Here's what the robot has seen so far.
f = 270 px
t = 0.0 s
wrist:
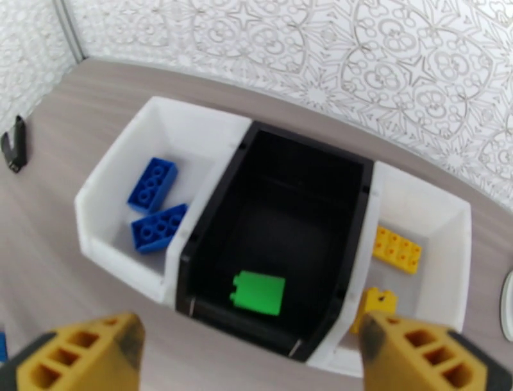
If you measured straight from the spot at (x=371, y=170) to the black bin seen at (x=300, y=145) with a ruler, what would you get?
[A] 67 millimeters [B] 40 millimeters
A
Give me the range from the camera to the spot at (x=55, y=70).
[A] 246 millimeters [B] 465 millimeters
B
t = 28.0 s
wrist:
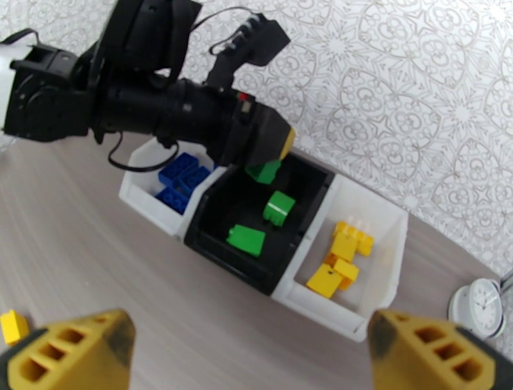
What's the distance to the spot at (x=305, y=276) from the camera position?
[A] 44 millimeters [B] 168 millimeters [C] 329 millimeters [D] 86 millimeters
C
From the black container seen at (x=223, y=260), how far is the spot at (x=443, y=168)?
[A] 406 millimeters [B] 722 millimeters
A
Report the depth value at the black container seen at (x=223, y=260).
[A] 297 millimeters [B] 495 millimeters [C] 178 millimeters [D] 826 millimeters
A
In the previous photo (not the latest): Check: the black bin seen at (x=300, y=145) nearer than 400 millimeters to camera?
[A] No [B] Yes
B
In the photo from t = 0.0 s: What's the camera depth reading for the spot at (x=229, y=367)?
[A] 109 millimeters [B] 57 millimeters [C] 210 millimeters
C
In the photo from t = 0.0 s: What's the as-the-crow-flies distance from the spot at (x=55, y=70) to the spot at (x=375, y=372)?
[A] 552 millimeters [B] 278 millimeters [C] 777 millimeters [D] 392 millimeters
C
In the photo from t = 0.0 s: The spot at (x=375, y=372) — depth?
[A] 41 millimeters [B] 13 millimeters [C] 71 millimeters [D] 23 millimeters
C
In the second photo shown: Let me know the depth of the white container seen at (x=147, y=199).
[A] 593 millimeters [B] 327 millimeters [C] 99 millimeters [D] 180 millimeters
B
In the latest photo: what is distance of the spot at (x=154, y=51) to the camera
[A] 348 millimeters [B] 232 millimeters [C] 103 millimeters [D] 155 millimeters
D
